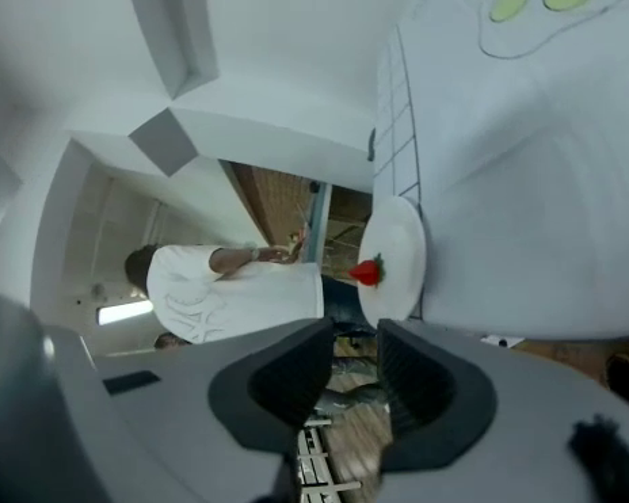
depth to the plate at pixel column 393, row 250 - 21 cm
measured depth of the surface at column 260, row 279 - 63 cm
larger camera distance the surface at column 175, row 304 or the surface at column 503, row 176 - the surface at column 175, row 304
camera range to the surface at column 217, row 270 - 58 cm
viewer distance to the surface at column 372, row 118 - 71 cm
